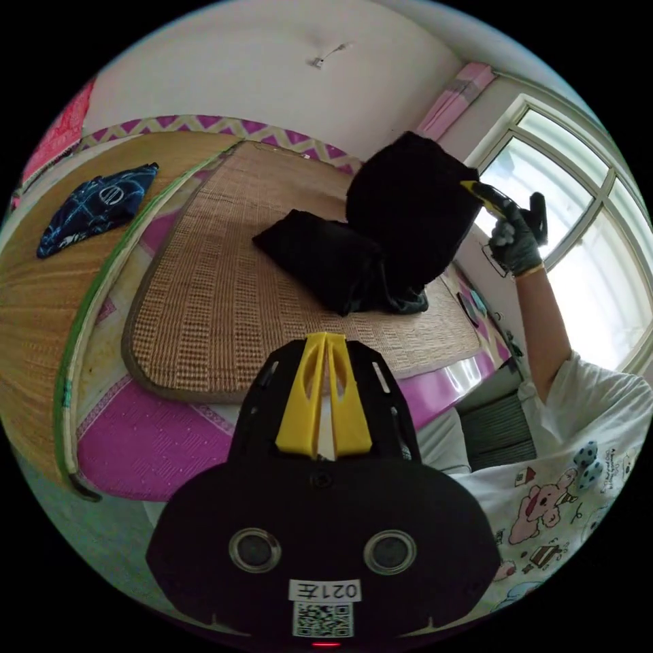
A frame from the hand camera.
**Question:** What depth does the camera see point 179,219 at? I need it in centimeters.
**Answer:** 28.0 cm.

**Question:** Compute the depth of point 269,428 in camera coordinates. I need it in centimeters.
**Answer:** 6.6 cm.

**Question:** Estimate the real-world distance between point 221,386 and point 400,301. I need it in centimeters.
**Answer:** 38.0 cm.

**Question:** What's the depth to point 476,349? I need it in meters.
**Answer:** 0.581 m.

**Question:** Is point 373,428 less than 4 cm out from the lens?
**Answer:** No.

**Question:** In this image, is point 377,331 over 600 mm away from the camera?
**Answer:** No.

